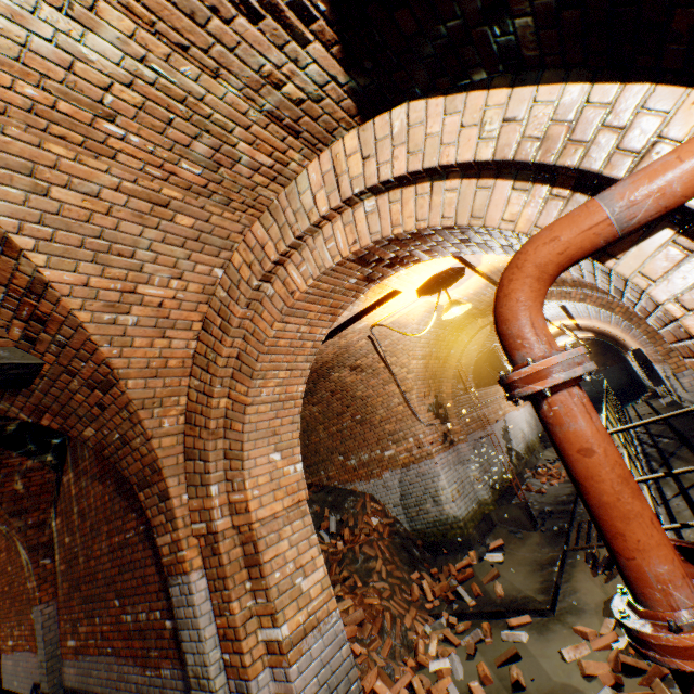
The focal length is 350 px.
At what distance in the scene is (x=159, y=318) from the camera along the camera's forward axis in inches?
117

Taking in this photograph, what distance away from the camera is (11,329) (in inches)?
105

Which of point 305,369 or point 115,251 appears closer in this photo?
point 115,251

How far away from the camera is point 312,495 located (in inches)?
311

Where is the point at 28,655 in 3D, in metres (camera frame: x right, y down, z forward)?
(-6.17, 5.98, 6.73)

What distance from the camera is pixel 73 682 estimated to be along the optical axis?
17.3ft

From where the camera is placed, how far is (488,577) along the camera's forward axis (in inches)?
233

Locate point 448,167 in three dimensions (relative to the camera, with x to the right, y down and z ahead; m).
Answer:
(0.56, -0.99, 1.92)

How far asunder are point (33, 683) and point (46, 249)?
9.06m

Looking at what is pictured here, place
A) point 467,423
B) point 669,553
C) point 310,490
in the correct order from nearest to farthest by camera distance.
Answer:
point 669,553 → point 310,490 → point 467,423

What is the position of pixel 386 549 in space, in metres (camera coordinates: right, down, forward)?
(0.77, 3.93, 6.75)

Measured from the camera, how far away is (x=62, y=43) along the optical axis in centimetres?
154

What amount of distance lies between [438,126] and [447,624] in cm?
660

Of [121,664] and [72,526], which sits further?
[72,526]

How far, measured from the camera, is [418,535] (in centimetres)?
753

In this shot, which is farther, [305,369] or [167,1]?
[305,369]

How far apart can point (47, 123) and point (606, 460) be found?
3.07 meters

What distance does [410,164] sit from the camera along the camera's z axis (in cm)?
202

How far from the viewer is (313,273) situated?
2.64 metres

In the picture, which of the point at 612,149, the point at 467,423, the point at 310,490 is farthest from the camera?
the point at 467,423

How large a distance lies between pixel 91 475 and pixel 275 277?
15.1 ft

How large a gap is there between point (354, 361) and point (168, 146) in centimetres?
540

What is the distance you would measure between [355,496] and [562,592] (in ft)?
13.5
